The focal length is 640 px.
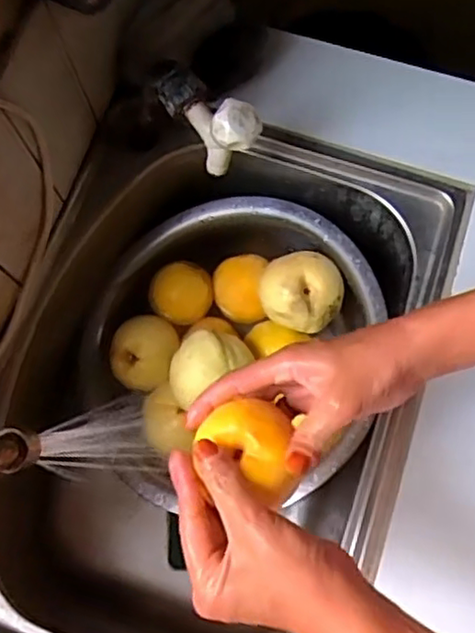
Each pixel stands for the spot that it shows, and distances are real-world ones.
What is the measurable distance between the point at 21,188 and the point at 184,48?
242mm

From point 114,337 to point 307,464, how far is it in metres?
0.370

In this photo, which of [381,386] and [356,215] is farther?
[356,215]

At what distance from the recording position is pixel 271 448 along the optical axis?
424 mm

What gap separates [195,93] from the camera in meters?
0.568

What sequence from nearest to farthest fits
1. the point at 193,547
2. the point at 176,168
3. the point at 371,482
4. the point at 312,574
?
the point at 312,574 → the point at 193,547 → the point at 371,482 → the point at 176,168

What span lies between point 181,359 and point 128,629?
301 millimetres

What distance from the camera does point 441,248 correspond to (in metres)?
0.656

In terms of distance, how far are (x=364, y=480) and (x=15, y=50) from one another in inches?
18.21

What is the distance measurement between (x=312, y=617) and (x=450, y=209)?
1.448 feet

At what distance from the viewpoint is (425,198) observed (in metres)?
0.667

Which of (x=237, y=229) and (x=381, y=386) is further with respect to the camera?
(x=237, y=229)

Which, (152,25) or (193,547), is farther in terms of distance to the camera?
(152,25)

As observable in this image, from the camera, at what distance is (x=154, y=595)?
2.449ft

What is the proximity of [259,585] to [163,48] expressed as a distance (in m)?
0.530

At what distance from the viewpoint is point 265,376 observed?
45.0 centimetres

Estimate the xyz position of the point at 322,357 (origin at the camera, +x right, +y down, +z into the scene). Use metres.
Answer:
(0.057, 0.027, 0.435)

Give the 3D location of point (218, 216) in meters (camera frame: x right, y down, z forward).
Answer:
(-0.023, -0.119, 0.748)

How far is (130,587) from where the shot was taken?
74.1cm

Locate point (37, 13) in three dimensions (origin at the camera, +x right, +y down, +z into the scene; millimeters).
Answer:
(-159, -241, 486)

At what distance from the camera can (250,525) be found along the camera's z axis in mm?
386

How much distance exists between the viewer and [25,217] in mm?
585

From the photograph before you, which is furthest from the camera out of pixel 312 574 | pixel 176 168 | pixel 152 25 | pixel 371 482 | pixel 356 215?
pixel 176 168
